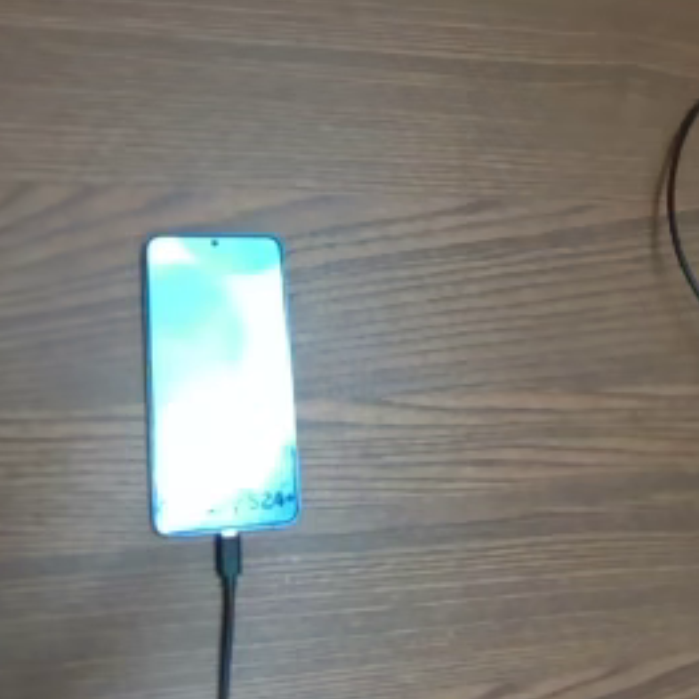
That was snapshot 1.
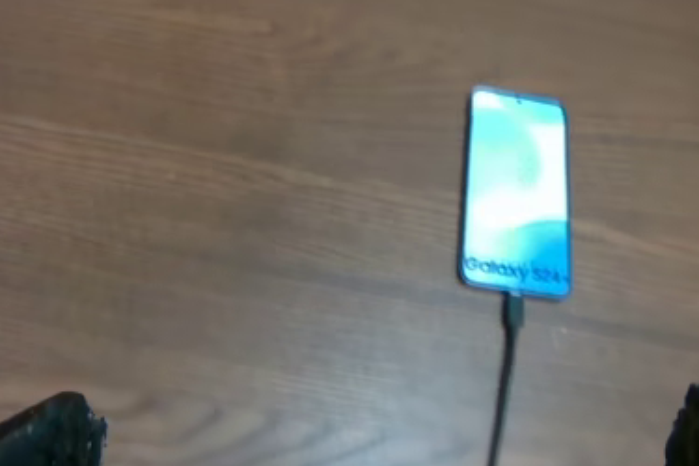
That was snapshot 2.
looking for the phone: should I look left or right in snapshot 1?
Left

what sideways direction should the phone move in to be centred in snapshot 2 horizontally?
Left

